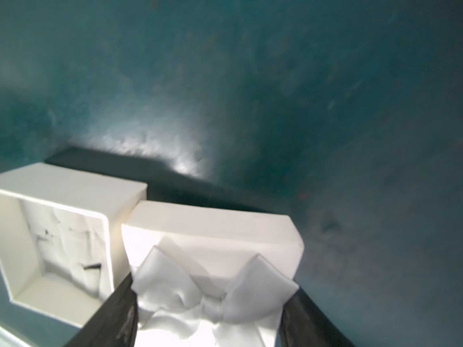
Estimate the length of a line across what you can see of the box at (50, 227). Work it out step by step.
Actual size: about 8.6 cm
Edge pixels: (34, 310), (62, 167)
Size in the image = sqrt((62 - 34)^2 + (310 - 167)^2) = 146 px
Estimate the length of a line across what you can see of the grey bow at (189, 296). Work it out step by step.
Actual size: about 5.5 cm
Edge pixels: (135, 292), (283, 304)
Size in the image = sqrt((283 - 135)^2 + (304 - 292)^2) = 148 px
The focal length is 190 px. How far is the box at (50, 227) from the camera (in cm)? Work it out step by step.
Depth = focal length * actual size / size in the image = 190 * 8.6 / 146 = 11.2 cm
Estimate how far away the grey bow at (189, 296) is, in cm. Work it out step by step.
Depth = focal length * actual size / size in the image = 190 * 5.5 / 148 = 7.1 cm
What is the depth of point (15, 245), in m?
0.116
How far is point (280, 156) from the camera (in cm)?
8.6
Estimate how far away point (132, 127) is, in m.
0.098
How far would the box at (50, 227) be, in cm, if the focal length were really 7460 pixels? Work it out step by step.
Depth = focal length * actual size / size in the image = 7460 * 8.6 / 146 = 439.4 cm
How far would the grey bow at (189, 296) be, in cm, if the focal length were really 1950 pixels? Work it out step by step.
Depth = focal length * actual size / size in the image = 1950 * 5.5 / 148 = 72.5 cm
